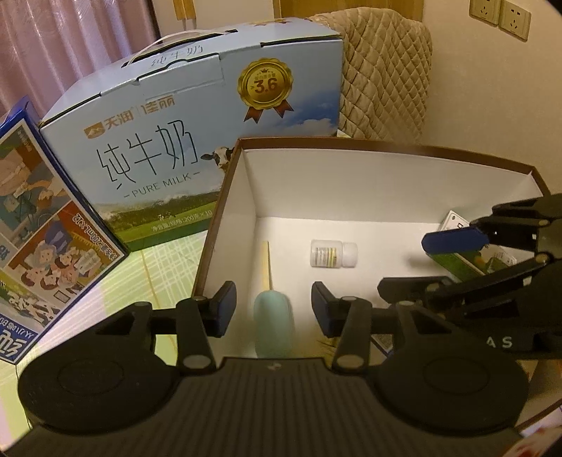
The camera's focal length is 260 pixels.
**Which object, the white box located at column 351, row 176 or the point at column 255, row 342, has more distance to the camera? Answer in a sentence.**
Out of the white box located at column 351, row 176 and the point at column 255, row 342, the one further from the camera is the white box located at column 351, row 176.

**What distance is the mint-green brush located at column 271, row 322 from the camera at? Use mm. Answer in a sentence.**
In camera coordinates, the mint-green brush located at column 271, row 322 has a depth of 208 millimeters.

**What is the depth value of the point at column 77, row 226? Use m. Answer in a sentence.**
The range from the camera to the point at column 77, row 226 is 0.220 meters.

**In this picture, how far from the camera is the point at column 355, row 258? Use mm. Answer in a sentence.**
Relative to the camera, the point at column 355, row 258 sits at a depth of 266 millimeters.

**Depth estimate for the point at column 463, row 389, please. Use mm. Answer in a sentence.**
Along the camera's viewing axis, the point at column 463, row 389 is 40 millimeters out.

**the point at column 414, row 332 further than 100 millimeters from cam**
no

